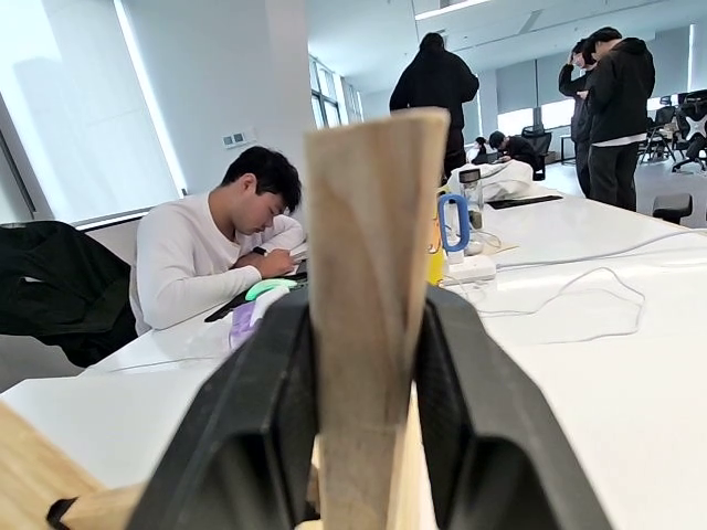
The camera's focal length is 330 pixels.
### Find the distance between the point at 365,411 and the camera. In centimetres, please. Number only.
7.8

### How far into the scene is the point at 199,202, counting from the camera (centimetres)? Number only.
102.7

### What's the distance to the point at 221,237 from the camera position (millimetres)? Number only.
1055

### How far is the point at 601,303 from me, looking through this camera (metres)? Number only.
0.522

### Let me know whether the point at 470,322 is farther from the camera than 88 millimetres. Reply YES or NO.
NO

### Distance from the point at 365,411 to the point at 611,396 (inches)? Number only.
15.0

